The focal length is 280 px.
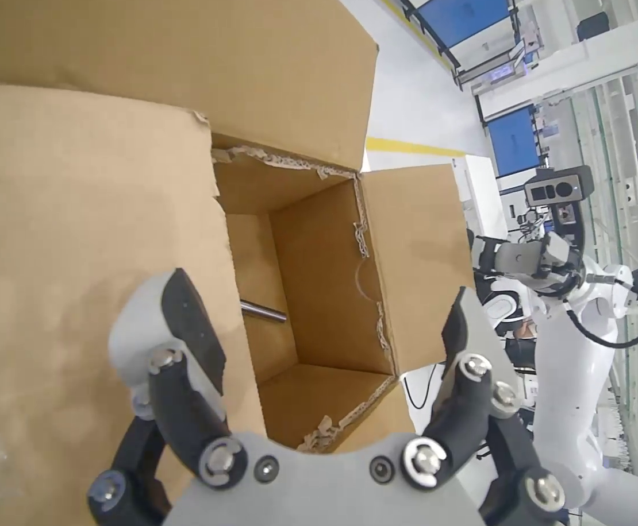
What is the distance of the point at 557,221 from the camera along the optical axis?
0.34 meters

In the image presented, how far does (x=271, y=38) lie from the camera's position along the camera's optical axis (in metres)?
0.18

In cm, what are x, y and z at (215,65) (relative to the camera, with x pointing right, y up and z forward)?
(-6.0, 11.4, 15.9)

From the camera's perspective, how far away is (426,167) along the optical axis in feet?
1.03

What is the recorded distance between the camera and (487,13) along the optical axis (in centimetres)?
330.8

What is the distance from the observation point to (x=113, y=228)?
0.12 m

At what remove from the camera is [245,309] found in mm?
321

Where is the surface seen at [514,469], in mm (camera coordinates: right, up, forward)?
(49, -52, 61)

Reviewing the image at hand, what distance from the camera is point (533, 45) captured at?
4904mm

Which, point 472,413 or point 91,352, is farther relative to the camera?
point 91,352

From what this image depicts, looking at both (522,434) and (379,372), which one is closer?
(522,434)

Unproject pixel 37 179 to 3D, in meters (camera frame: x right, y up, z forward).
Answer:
(-0.111, 0.033, 0.104)

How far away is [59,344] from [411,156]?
9.587 ft

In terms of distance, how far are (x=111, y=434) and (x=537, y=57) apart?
26.420 ft

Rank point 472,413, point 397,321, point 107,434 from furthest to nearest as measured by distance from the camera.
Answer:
point 397,321 → point 107,434 → point 472,413

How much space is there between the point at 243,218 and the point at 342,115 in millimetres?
183

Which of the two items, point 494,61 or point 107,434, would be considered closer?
point 107,434

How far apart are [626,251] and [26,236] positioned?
8.61m

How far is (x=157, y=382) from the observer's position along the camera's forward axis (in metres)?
0.06

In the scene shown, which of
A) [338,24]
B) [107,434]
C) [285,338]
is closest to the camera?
[107,434]

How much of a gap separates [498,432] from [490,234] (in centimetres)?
160.4

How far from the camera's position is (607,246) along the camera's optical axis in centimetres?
557.6

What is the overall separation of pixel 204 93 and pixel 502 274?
0.36 meters
